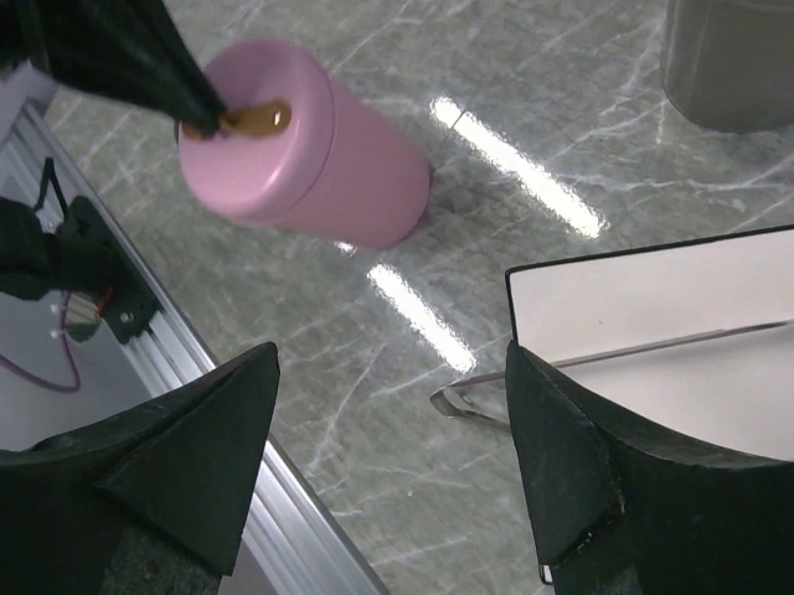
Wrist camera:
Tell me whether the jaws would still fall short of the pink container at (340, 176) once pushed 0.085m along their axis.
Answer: yes
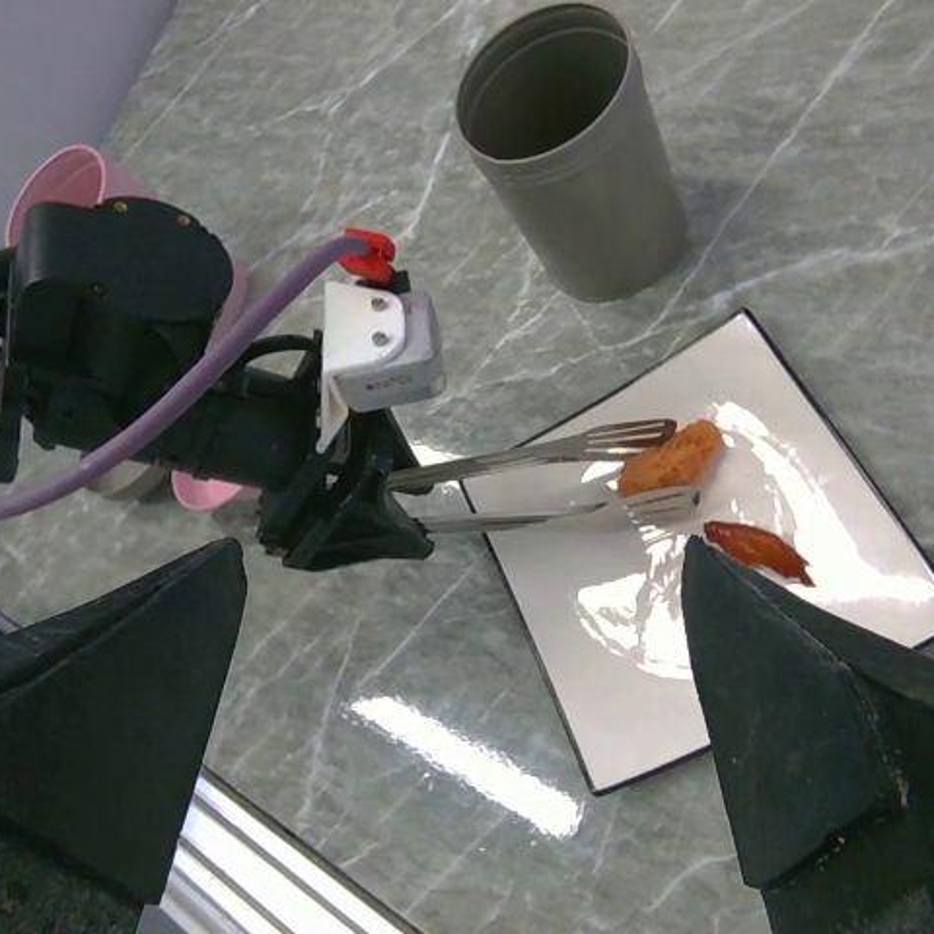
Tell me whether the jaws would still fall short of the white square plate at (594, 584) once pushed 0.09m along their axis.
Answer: yes
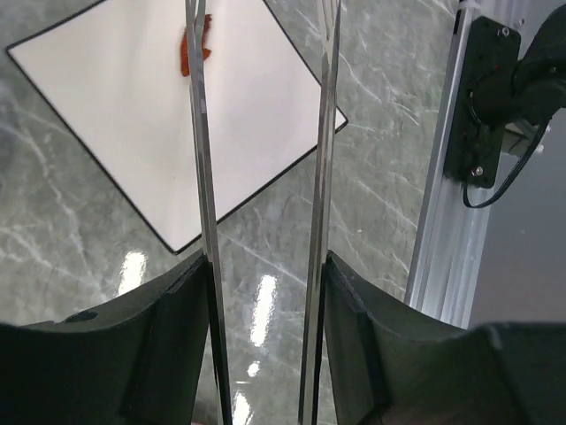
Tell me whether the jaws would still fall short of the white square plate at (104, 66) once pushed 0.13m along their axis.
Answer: yes
